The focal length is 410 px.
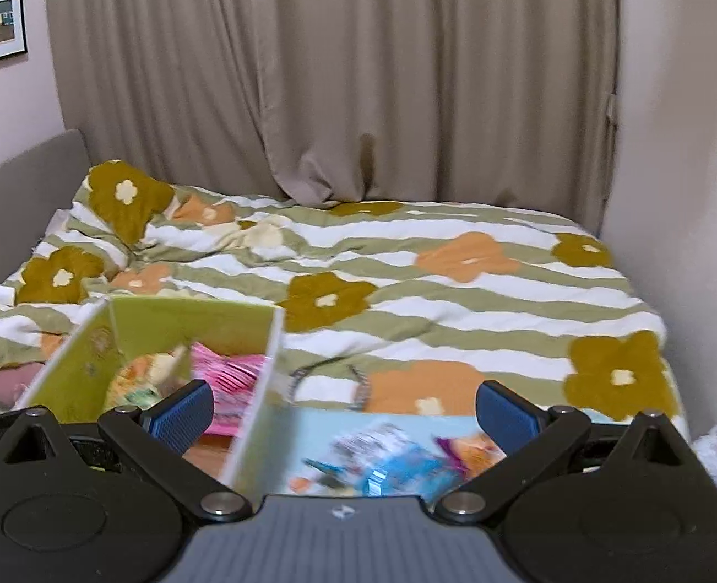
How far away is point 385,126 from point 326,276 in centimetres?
58.8

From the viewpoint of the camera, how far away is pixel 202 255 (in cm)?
114.1

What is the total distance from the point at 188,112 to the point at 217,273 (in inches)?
29.27

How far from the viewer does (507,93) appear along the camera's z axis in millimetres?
1222

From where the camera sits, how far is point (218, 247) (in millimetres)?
1149

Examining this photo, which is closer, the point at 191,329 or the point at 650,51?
the point at 191,329

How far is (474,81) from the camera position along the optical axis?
123.5cm

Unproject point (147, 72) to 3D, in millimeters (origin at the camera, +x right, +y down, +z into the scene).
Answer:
(-796, -837, 1251)

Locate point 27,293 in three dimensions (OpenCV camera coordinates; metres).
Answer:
(-0.914, 0.008, 0.864)

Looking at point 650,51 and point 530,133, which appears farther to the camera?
point 530,133

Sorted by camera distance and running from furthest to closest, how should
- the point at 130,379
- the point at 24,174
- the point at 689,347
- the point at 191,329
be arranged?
the point at 24,174, the point at 689,347, the point at 191,329, the point at 130,379

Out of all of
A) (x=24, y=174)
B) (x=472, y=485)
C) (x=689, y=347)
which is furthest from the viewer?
(x=24, y=174)

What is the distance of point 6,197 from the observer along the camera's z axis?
0.98m

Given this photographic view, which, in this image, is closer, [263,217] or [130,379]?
[130,379]

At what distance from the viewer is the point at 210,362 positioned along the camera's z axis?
44.6 centimetres

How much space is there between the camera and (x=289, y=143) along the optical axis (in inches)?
52.27

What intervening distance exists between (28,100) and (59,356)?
4.799ft

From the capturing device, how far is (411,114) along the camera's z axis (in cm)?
129.3

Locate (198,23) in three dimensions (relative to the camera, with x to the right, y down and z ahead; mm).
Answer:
(-554, -946, 1143)

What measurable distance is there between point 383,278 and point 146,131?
1.16 meters

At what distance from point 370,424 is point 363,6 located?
1.21 metres

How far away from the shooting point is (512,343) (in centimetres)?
83.4

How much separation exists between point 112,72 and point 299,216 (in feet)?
3.27
